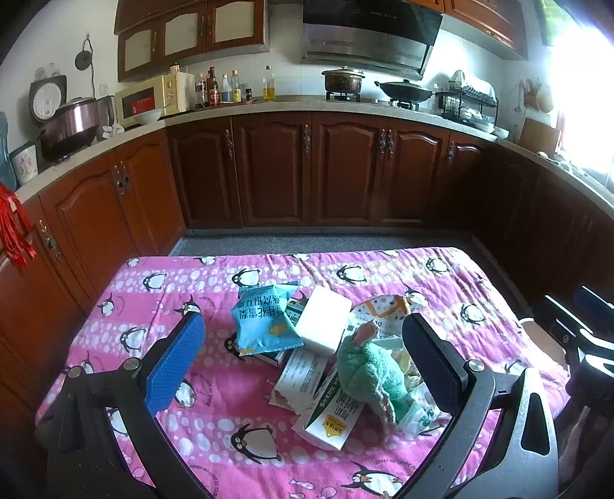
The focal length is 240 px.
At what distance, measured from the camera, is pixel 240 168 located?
118.6 cm

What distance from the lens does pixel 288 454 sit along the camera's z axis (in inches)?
7.46

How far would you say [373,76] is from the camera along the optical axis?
130.6cm

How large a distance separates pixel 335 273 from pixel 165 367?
383 millimetres

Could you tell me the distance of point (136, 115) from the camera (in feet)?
3.079

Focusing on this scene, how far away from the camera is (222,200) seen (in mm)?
1294

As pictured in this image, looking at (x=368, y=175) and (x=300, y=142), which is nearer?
(x=300, y=142)

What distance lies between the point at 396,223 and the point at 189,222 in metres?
1.313

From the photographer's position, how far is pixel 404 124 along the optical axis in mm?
1048

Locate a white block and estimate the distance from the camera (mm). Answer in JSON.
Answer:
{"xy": [324, 324], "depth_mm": 288}

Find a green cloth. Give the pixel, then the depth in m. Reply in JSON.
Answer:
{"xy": [368, 376], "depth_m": 0.190}

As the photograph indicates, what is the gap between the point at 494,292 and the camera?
371 millimetres

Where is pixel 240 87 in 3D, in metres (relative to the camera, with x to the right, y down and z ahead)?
(-0.421, -1.081, 1.247)

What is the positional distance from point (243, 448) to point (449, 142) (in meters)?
1.540

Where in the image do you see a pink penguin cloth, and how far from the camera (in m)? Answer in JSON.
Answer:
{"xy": [200, 292], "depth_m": 0.390}

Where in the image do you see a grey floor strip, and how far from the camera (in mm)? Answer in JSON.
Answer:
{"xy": [326, 242], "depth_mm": 1415}

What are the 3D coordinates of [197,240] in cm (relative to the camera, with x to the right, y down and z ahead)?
(-66.9, -6.8, 138.5)

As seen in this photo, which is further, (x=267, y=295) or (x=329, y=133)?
(x=329, y=133)

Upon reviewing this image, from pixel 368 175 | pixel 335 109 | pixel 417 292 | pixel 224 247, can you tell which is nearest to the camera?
pixel 417 292

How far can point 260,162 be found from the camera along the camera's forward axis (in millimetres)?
1176

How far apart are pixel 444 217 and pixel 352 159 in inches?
30.60

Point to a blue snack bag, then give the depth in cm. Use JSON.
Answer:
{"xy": [261, 323], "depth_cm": 27.7}
